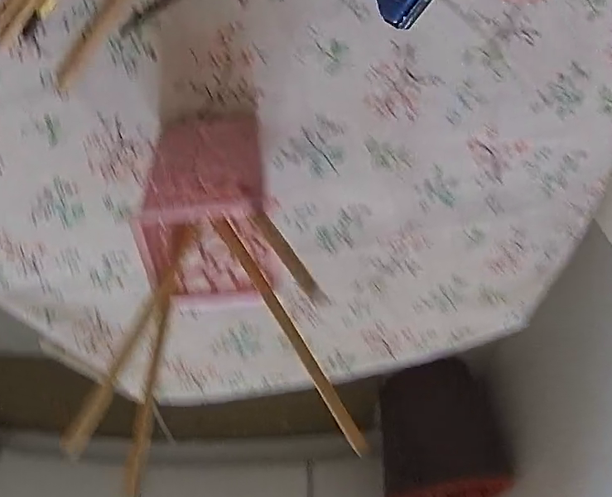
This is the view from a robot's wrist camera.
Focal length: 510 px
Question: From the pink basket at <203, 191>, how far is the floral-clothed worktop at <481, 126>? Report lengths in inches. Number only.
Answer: 8.5

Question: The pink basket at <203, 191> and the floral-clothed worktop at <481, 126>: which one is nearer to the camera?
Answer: pink basket

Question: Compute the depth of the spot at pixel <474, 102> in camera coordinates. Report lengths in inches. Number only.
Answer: 13.6

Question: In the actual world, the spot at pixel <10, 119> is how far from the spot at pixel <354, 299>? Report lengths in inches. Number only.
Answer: 12.9

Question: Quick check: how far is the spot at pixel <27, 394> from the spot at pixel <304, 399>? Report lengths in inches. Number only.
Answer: 25.6

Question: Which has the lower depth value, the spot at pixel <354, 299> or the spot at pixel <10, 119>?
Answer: spot at pixel <10, 119>

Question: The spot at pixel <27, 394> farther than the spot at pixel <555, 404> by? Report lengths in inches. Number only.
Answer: 11.5

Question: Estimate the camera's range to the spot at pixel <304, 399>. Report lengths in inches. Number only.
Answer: 43.8

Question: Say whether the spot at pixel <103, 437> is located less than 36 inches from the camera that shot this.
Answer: no

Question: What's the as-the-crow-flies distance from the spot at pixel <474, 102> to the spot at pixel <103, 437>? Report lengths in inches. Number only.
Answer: 48.2

